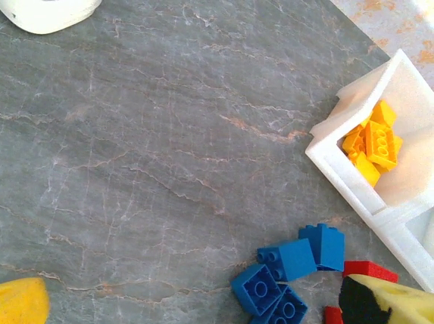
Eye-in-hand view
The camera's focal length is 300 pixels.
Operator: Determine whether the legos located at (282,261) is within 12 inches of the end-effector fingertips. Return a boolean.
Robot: True
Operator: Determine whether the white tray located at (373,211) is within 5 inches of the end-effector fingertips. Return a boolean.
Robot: False
